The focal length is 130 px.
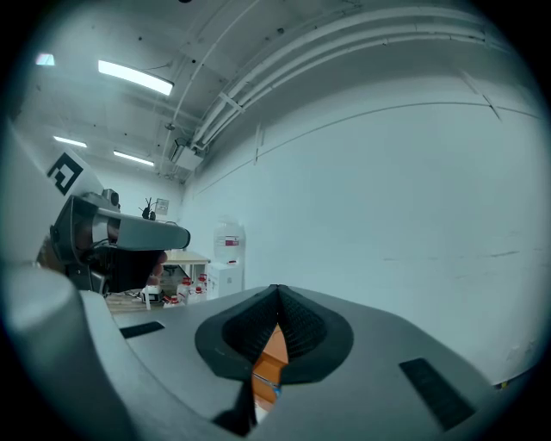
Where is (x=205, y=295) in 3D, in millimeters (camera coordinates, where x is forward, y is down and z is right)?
(1334, 909, -875)

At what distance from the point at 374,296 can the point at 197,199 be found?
353.2 centimetres

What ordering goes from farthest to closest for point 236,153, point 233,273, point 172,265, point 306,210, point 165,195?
point 165,195 → point 172,265 → point 236,153 → point 233,273 → point 306,210

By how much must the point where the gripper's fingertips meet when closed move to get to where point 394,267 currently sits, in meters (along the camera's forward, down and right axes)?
(0.477, 0.218, 0.693)

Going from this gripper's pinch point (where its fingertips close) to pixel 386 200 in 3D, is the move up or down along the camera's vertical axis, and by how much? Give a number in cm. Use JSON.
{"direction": "up", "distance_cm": 18.4}

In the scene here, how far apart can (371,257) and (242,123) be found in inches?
113.43

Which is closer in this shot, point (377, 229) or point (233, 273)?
point (377, 229)

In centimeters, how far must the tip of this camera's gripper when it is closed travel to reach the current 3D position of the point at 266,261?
115.3

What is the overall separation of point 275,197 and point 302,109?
1.14 m

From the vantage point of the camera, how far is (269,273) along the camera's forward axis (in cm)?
116.2

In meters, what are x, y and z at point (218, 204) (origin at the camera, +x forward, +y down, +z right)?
(2.067, -0.278, -0.996)

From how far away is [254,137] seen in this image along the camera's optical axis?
1.75m

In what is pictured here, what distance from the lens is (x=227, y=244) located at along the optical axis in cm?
133.1

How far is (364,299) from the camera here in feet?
2.14

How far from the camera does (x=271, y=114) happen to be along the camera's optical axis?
161.9 cm

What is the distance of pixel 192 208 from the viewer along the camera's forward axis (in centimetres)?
305.1

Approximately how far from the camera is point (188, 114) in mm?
1944

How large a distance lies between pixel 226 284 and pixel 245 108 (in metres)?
2.20

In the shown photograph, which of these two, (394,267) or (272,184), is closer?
(394,267)

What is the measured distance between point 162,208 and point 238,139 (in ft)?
12.51

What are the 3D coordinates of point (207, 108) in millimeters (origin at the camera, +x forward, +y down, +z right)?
(1780, -2090, -1284)

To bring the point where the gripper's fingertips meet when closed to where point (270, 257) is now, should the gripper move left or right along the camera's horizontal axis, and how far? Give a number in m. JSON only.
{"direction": "left", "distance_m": 0.055}

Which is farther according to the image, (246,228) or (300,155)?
(246,228)

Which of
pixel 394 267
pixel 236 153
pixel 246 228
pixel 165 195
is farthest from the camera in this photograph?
pixel 165 195

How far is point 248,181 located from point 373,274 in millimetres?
1594

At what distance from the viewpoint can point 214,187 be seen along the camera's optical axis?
230.5cm

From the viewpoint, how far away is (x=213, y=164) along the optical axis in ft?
8.63
